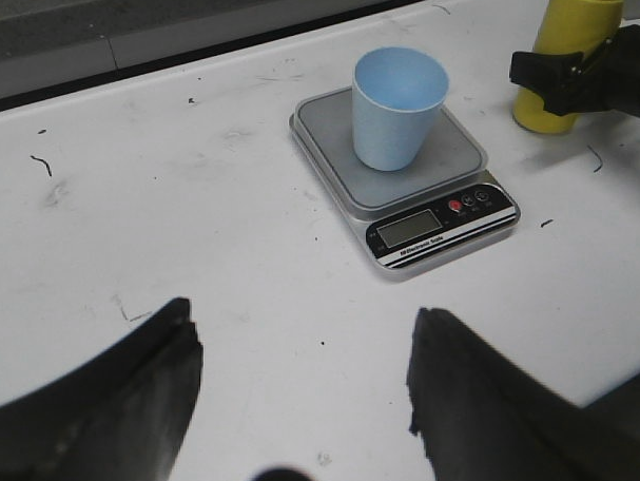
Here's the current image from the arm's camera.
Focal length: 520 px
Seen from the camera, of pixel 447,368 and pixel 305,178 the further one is pixel 305,178.
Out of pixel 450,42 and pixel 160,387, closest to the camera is pixel 160,387.
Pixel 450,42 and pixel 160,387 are 0.625 metres apart.
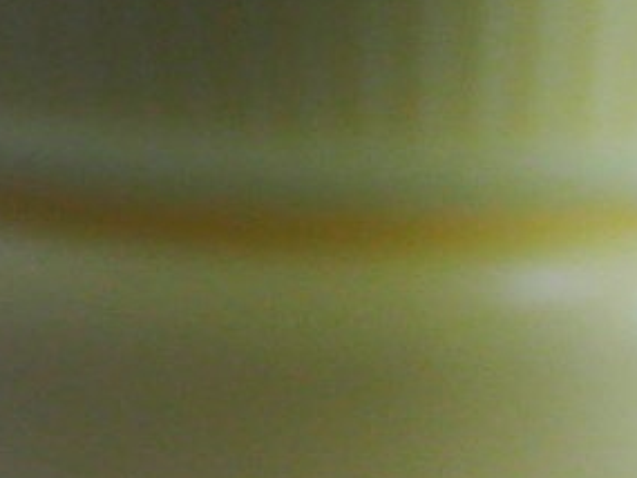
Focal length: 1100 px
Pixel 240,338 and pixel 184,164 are 0.016 metres apart.
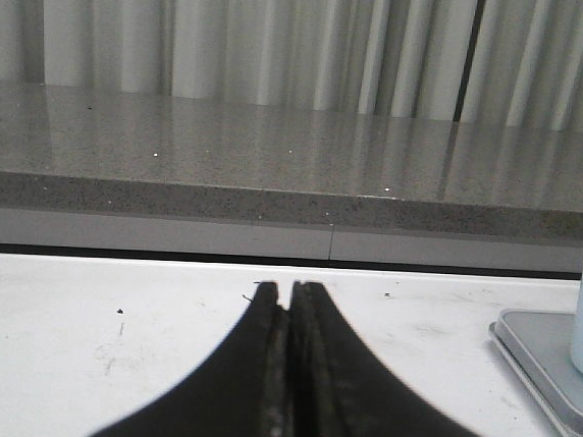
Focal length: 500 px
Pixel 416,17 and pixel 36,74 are 0.807 metres apart.
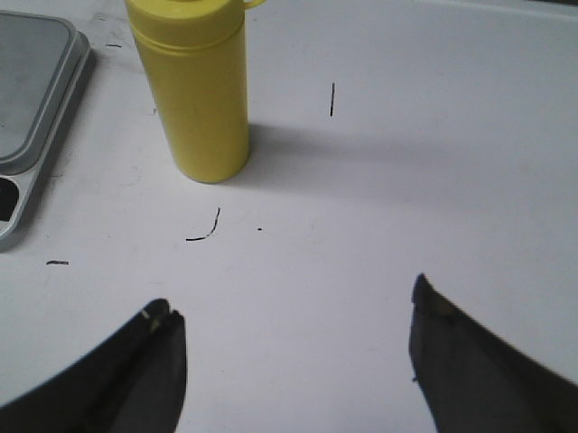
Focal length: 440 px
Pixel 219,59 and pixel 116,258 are 0.171 metres apart.
